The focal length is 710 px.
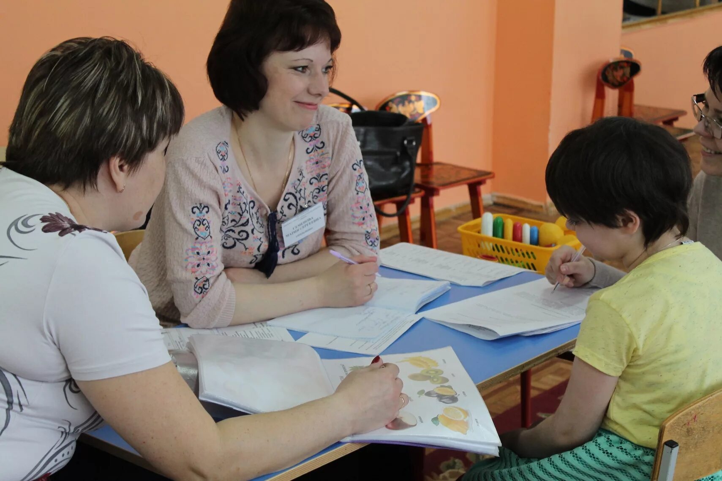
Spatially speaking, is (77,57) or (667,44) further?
(667,44)

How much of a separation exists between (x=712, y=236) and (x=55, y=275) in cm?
151

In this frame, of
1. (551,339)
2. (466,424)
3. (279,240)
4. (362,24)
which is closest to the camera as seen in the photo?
(466,424)

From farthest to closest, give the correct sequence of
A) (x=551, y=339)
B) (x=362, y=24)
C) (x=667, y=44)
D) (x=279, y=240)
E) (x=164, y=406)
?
(x=667, y=44) → (x=362, y=24) → (x=279, y=240) → (x=551, y=339) → (x=164, y=406)

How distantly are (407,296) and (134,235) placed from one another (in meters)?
0.85

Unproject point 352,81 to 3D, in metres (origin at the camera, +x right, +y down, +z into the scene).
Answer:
(-0.05, -0.91, 4.05)

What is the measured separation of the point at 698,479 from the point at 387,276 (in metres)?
0.88

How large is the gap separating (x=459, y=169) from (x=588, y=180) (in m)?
2.83

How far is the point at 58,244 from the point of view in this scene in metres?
0.87

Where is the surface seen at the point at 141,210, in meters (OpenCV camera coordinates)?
(-0.34, -0.05, 1.11)

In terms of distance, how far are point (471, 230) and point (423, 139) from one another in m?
1.86

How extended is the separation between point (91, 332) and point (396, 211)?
3.45 m

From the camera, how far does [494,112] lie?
5078mm

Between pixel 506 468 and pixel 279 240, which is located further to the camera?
pixel 279 240

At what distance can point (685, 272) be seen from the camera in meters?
1.13

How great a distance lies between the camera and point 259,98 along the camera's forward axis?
1673 millimetres

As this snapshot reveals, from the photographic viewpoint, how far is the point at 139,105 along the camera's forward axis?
3.29ft

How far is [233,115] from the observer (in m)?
1.75

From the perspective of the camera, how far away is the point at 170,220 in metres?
1.55

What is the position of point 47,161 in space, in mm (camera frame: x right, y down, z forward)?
(-434, -110, 978)

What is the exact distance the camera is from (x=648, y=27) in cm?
664

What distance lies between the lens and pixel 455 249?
4230mm

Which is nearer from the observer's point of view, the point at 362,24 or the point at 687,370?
the point at 687,370
